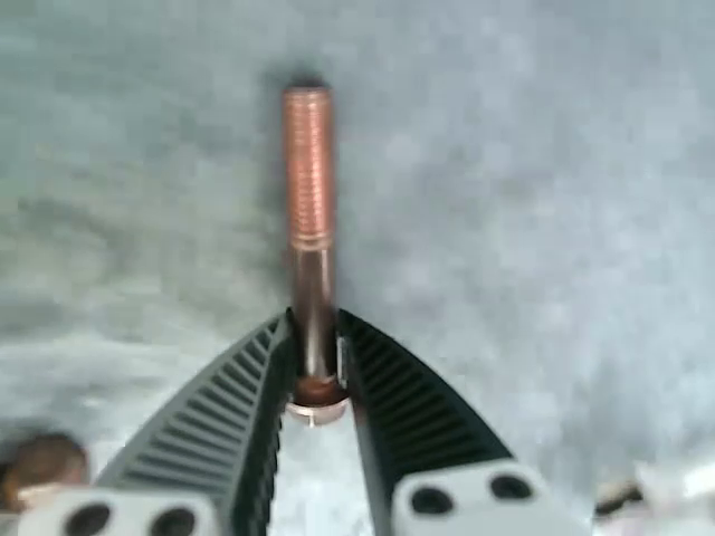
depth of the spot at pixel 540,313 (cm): 15.9
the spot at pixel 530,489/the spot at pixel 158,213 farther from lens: spot at pixel 158,213
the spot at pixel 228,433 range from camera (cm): 9.1
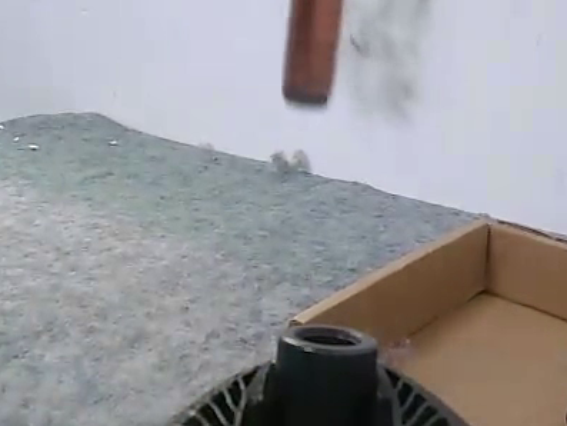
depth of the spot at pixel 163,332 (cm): 31.1
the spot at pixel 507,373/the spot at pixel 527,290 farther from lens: spot at pixel 527,290
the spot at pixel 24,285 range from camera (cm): 35.8
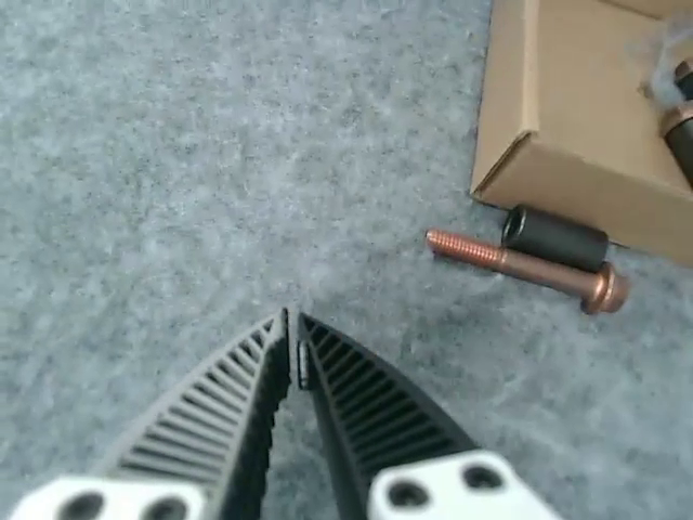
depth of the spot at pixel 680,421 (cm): 17.6
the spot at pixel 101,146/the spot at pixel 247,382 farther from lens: spot at pixel 101,146
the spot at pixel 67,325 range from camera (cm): 16.1
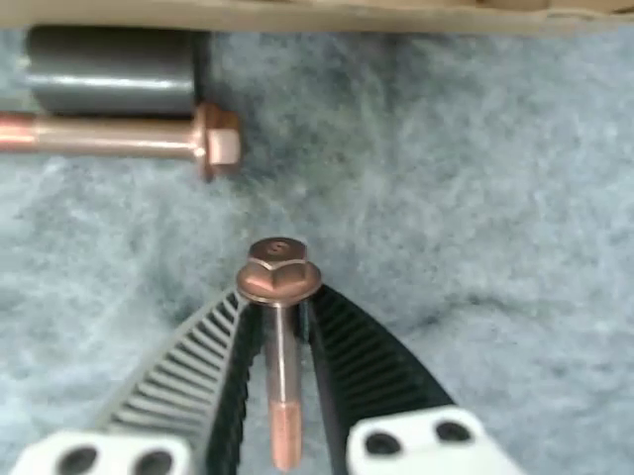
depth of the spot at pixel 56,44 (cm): 9.8
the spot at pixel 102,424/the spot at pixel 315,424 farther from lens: spot at pixel 315,424
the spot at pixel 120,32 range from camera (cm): 10.0
